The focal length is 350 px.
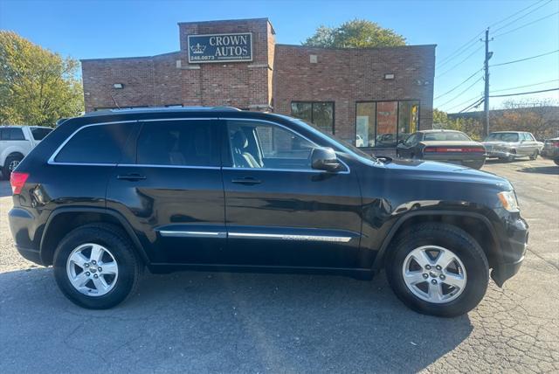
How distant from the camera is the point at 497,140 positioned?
19.6 metres

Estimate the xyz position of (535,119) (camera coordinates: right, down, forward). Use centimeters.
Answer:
(2091, -552, 2864)

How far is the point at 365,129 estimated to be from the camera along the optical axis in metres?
16.3

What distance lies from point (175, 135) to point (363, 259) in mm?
2083

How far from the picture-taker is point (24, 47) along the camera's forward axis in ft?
82.4

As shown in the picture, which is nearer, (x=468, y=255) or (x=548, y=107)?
(x=468, y=255)

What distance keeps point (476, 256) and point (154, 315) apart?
2.87 m

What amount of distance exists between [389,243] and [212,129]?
6.26 ft

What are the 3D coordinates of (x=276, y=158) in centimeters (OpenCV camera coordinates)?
(-3, -30, 368)

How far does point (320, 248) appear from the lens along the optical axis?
3.08 meters

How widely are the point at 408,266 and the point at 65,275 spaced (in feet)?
10.4

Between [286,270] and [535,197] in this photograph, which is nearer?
[286,270]

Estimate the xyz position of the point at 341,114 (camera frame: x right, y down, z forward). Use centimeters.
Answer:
(285, -329, 1605)

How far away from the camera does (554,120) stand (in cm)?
2884

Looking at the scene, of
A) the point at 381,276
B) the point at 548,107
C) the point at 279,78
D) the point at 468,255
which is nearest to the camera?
the point at 468,255

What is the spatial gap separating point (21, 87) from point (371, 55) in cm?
2426

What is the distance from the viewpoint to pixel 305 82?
15828mm

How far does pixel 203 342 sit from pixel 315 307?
1.08 meters

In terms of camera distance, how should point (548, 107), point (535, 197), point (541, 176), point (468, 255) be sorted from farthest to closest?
point (548, 107) → point (541, 176) → point (535, 197) → point (468, 255)

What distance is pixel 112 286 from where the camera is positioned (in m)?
3.29

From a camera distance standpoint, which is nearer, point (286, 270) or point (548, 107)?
point (286, 270)

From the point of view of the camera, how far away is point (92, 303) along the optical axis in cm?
330

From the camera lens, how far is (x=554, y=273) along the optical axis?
4023 mm
